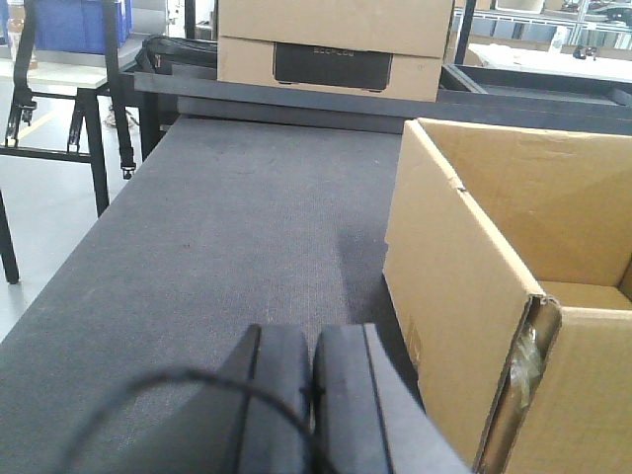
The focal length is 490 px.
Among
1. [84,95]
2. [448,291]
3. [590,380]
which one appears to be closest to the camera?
[590,380]

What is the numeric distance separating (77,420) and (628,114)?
1.085 m

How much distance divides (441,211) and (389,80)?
71.8 cm

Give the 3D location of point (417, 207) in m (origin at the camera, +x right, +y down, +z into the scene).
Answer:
(0.104, -0.006, 0.448)

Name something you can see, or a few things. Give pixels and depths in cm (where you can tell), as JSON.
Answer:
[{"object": "dark label", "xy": [332, 68], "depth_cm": 102.2}, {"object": "open-topped carton", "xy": [463, 297], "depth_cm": 33.1}, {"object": "belt", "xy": [227, 246], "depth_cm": 62.6}, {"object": "black metal stand", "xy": [98, 127]}]

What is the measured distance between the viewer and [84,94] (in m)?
1.376

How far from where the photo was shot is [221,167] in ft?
2.775

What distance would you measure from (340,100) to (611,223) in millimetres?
591

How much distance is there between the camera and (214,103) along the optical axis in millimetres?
1042

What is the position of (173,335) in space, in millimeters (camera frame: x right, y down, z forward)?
(-128, 118, 478)

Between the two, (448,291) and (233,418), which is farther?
(448,291)

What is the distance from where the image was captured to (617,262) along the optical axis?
0.599 m

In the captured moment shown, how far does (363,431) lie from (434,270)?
1.114 ft

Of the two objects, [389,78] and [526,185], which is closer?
[526,185]

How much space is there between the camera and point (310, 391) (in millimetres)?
87

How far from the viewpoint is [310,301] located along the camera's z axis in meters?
0.538

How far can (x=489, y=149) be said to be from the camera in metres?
0.533

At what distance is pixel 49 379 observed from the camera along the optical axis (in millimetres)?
421
